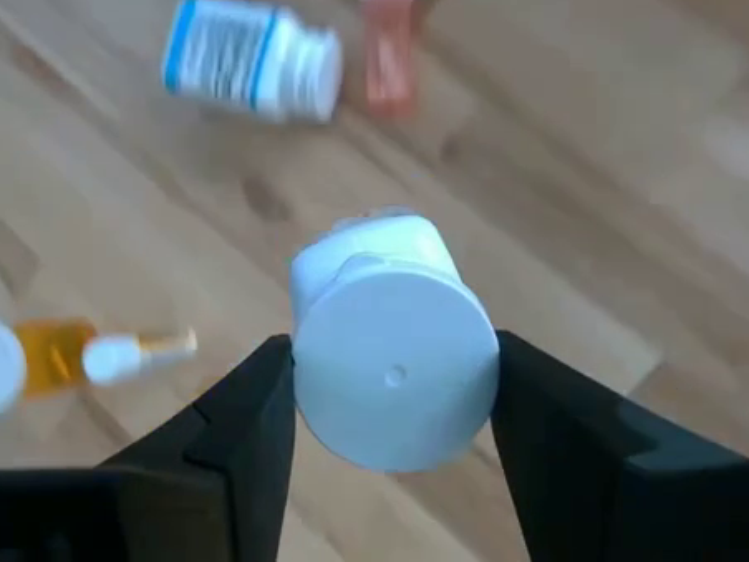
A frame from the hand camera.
How broad is the white bottle located at (249, 62)?
Answer:
52 mm
